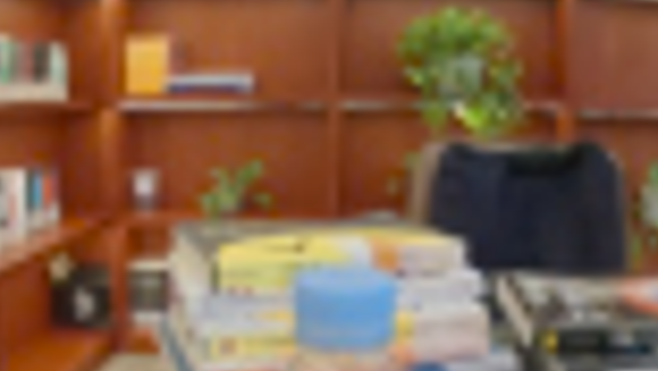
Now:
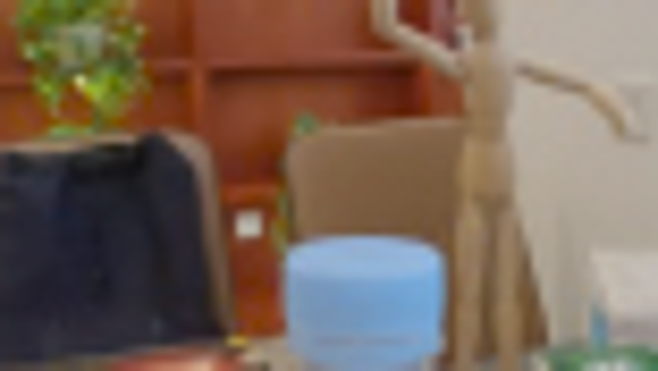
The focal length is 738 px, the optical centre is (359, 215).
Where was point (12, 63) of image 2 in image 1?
[394, 86]
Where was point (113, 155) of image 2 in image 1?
[548, 156]
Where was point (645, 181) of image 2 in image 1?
out of view
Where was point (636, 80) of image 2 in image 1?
out of view
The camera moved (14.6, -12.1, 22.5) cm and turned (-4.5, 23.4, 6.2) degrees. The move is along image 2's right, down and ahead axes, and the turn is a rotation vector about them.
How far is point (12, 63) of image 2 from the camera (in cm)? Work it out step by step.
In image 1: (394, 86)
Lens distortion: too large to triangulate
Depth ≈ 221.7 cm
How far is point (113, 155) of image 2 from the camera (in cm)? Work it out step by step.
In image 1: (548, 156)
Lens distortion: too large to triangulate
Depth ≈ 100.3 cm
